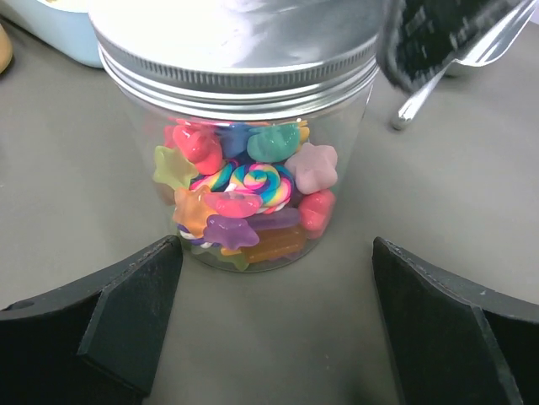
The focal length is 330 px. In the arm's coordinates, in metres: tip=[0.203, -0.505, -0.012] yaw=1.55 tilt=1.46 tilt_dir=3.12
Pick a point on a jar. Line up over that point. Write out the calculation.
Jar: at (248, 93)
Where the gripper would land: (275, 245)
Error right in the picture ~ -0.009 m
Error up in the picture ~ -0.002 m
Picture right, in the arm's axes = (cos(yaw), sin(yaw)) = (cos(1.55), sin(1.55)) = (0.021, 1.000)
Picture up, in the arm's axes = (-sin(yaw), cos(yaw)) = (-1.000, 0.021)
Move = error right * picture right + error up * picture up = -0.009 * (0.021, 1.000) + (-0.002) * (-1.000, 0.021) = (0.002, -0.009) m
Goal = tip + move = (0.203, -0.505) + (0.002, -0.009) = (0.205, -0.514) m
Distance to move = sqrt(0.002**2 + (-0.009)**2) = 0.009 m
Already lined up (within 0.02 m)? 0.009 < 0.02, so yes
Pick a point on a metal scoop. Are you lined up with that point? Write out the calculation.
Metal scoop: at (494, 44)
Where the gripper would land: (275, 245)
Error right in the picture ~ 0.137 m
Error up in the picture ~ 0.133 m
Picture right, in the arm's axes = (cos(yaw), sin(yaw)) = (cos(1.55), sin(1.55)) = (0.021, 1.000)
Picture up, in the arm's axes = (-sin(yaw), cos(yaw)) = (-1.000, 0.021)
Move = error right * picture right + error up * picture up = 0.137 * (0.021, 1.000) + 0.133 * (-1.000, 0.021) = (-0.130, 0.140) m
Goal = tip + move = (0.203, -0.505) + (-0.130, 0.140) = (0.073, -0.365) m
Distance to move = sqrt((-0.130)**2 + 0.140**2) = 0.191 m
Lined up (within 0.02 m)? 0.191 >= 0.02, so no
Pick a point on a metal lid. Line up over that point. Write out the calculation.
Metal lid: at (150, 44)
Where the gripper would land: (275, 245)
Error right in the picture ~ -0.031 m
Error up in the picture ~ 0.004 m
Picture right, in the arm's axes = (cos(yaw), sin(yaw)) = (cos(1.55), sin(1.55)) = (0.021, 1.000)
Picture up, in the arm's axes = (-sin(yaw), cos(yaw)) = (-1.000, 0.021)
Move = error right * picture right + error up * picture up = -0.031 * (0.021, 1.000) + 0.004 * (-1.000, 0.021) = (-0.005, -0.031) m
Goal = tip + move = (0.203, -0.505) + (-0.005, -0.031) = (0.198, -0.536) m
Distance to move = sqrt((-0.005)**2 + (-0.031)**2) = 0.031 m
Already lined up (within 0.02 m)? 0.031 >= 0.02, so no
